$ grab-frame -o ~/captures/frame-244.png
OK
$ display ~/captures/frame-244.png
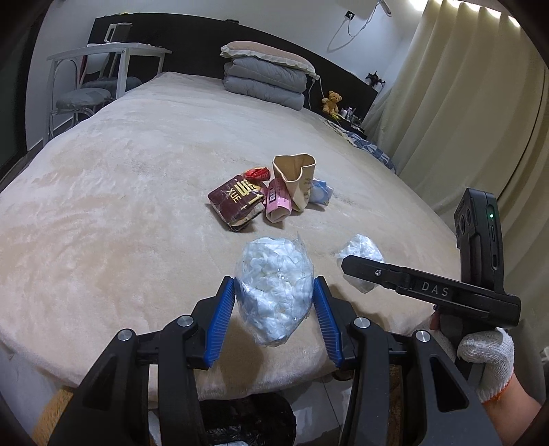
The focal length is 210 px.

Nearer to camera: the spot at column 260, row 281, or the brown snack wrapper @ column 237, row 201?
The spot at column 260, row 281
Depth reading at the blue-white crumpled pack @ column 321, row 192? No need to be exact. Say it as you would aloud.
Thirty-five centimetres
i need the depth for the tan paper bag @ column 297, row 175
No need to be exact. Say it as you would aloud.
Thirty-one centimetres
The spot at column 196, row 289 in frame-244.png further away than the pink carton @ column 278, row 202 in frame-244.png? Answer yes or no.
No
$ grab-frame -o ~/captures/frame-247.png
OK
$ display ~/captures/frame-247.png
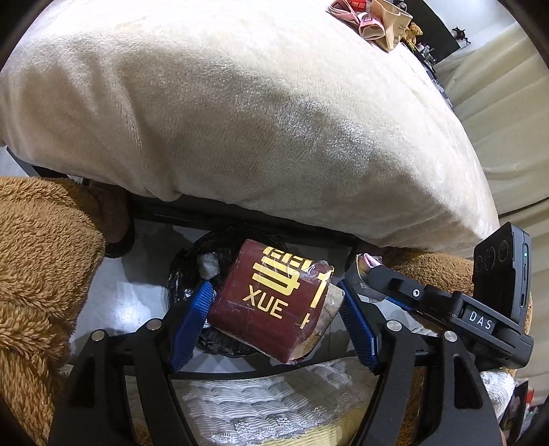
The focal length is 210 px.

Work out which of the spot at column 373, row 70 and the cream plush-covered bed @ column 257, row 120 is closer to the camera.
The cream plush-covered bed @ column 257, row 120
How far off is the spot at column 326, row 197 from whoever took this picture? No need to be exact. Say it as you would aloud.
Nineteen centimetres
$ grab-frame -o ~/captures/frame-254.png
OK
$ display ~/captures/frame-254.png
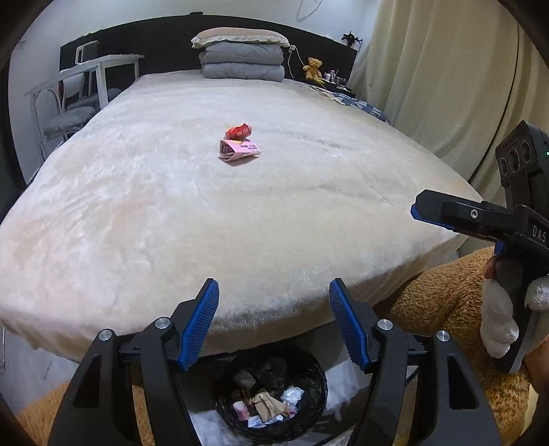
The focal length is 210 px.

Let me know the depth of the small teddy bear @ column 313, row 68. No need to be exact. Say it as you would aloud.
One hundred sixty-six centimetres
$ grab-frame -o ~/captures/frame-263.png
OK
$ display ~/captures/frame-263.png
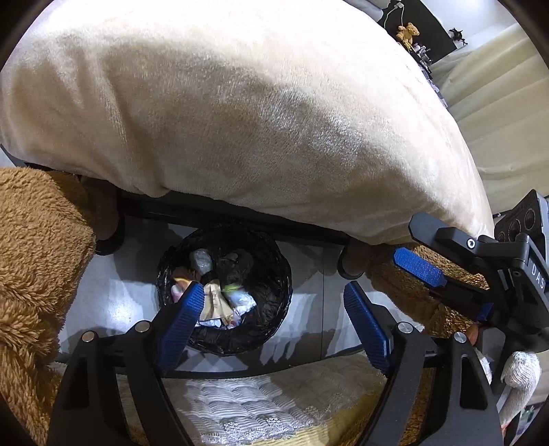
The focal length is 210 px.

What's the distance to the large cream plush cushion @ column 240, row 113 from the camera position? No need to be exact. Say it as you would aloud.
Ten centimetres
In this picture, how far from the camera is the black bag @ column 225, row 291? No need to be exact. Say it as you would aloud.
Forty-five centimetres
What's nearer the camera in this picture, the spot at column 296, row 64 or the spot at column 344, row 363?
The spot at column 296, row 64
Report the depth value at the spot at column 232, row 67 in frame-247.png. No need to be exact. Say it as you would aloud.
Eight centimetres
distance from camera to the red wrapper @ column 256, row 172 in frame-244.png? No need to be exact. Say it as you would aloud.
Thirty centimetres
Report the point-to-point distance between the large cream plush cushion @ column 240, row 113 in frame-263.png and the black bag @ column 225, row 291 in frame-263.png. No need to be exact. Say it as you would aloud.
Forty-two centimetres
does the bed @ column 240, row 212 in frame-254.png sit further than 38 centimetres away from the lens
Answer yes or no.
No
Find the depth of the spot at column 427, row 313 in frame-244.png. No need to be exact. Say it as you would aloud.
Thirty-two centimetres
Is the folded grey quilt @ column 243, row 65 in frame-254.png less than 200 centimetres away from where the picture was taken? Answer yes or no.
Yes
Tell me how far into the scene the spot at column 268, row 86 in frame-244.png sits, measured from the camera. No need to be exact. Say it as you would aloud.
One hundred twenty-five centimetres
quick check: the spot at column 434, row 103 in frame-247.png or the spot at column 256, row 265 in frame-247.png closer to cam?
The spot at column 256, row 265 in frame-247.png
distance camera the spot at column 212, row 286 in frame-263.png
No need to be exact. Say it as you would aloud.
Forty-two centimetres
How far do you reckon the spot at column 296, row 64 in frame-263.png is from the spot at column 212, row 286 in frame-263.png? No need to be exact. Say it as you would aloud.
Forty-one centimetres
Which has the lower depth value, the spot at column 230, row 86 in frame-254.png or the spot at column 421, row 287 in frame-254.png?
The spot at column 421, row 287 in frame-254.png
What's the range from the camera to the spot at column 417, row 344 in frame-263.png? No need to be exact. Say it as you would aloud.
Six centimetres
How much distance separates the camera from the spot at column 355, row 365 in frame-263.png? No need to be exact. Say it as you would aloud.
Thirty-six centimetres
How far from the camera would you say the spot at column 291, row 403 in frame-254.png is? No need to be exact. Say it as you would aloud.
Forty-one centimetres
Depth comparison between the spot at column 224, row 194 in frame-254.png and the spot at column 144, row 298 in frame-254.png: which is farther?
The spot at column 224, row 194 in frame-254.png
